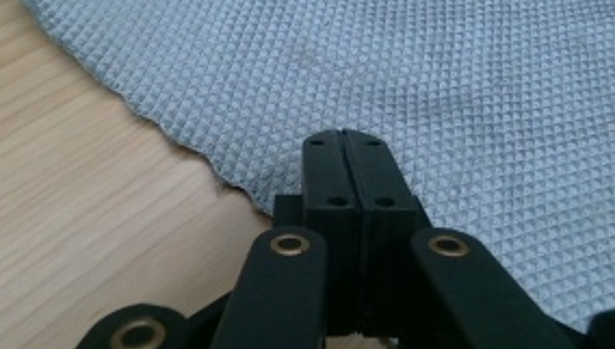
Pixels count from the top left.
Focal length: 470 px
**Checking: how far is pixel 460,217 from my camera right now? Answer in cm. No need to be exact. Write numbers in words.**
eleven centimetres

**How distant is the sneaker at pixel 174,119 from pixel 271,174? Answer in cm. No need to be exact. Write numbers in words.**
not found

